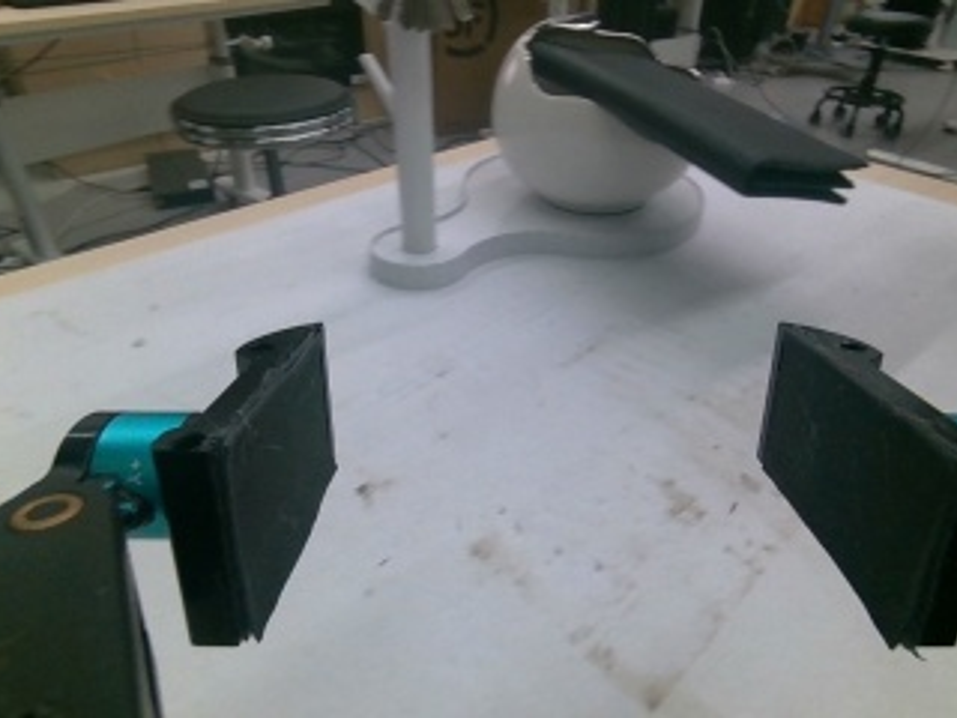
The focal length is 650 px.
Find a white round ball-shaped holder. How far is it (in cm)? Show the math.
Pixel: (593, 169)
Endpoints: (497, 85), (641, 202)
Size in pixels = sqrt((641 - 497)^2 + (202 - 85)^2) = 186 px
True size ≈ 11.2 cm
Depth = focal length * true size / size in pixels = 650 * 11.2 / 186 = 39.1 cm
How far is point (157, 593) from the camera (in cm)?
20.2
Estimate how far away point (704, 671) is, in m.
0.18
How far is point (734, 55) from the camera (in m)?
3.62
